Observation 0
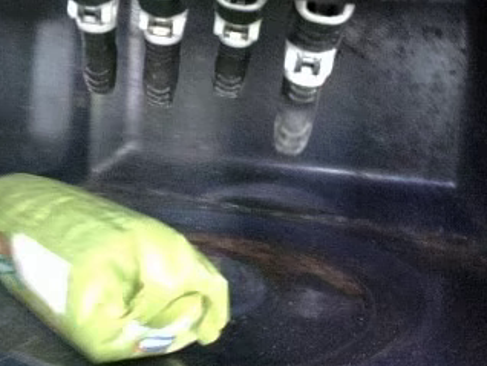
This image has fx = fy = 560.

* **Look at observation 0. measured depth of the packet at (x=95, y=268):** 180 millimetres.
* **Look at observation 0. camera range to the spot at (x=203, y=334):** 194 millimetres.
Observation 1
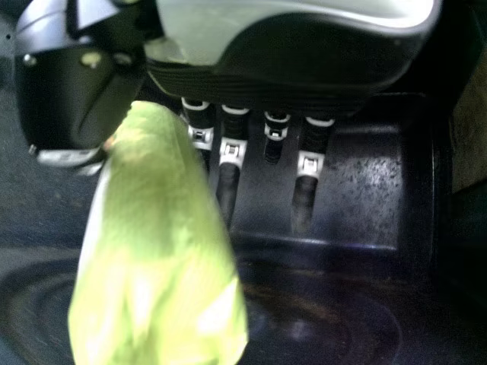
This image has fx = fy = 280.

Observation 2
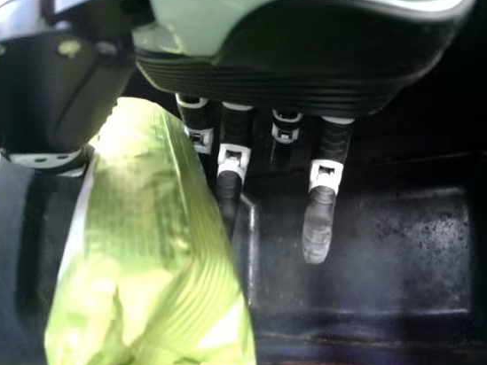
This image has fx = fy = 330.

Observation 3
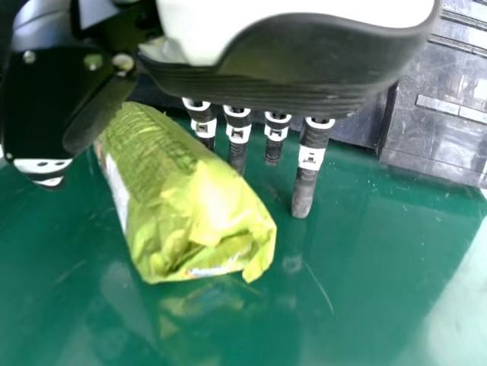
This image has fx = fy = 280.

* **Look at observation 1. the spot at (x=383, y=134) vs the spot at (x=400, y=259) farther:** The spot at (x=383, y=134).
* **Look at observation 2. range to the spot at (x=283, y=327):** 354 millimetres.
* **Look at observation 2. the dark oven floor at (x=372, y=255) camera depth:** 319 millimetres.
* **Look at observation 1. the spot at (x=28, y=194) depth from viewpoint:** 179 millimetres.
